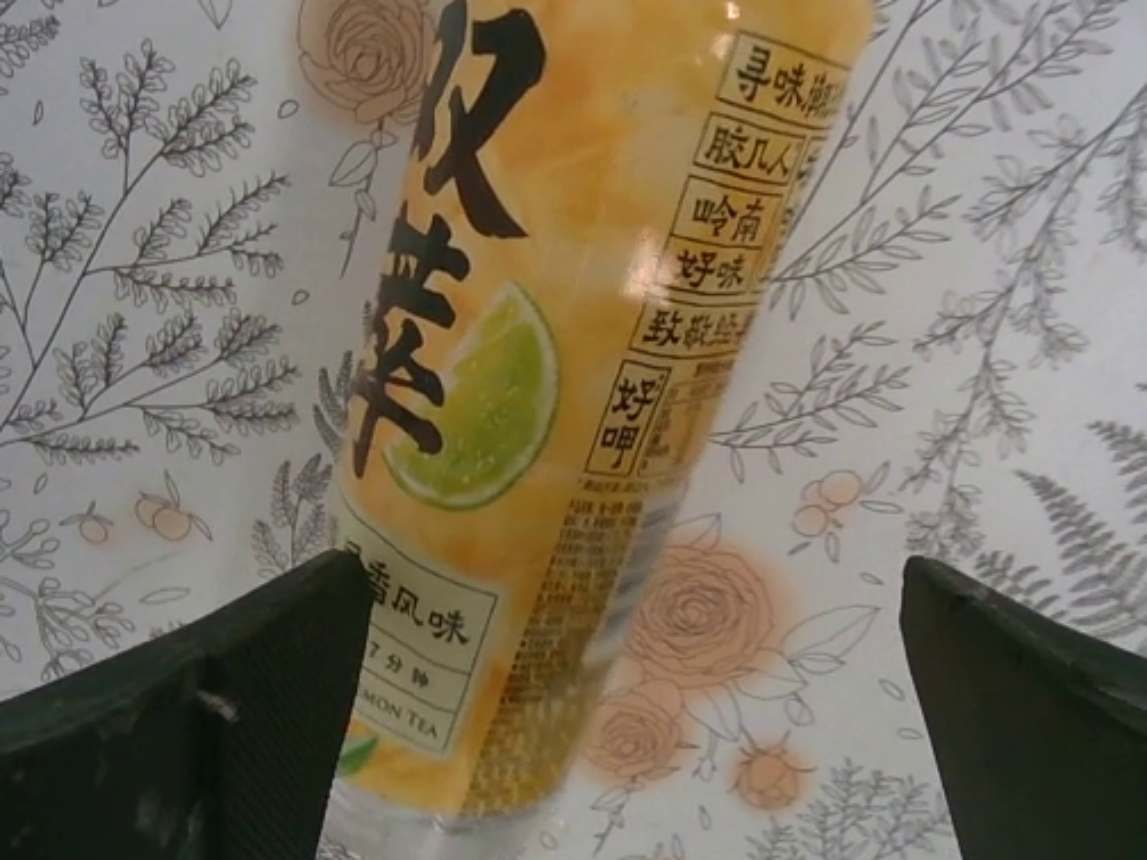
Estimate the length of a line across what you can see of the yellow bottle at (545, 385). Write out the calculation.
True span ≈ 5.6 cm
Endpoints: (373, 320), (699, 443)
Apparent span = √((699 - 373)² + (443 - 320)²) = 348 px
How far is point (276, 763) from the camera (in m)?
0.102
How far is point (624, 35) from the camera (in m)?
0.111
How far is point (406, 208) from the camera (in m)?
0.135
